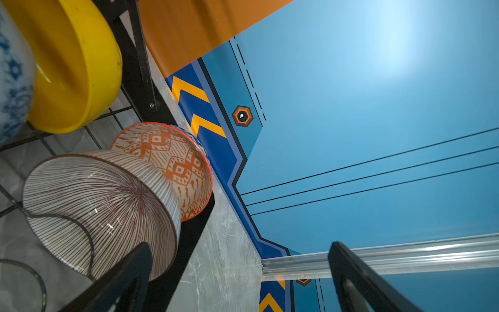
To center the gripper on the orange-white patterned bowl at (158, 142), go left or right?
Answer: left
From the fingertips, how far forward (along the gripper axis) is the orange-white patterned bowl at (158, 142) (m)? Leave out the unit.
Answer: 0.146
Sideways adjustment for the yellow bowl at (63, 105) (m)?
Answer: left by 0.144
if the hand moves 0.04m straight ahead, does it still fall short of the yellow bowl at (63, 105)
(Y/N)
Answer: Y
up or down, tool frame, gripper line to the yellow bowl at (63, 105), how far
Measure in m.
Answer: up by 0.054
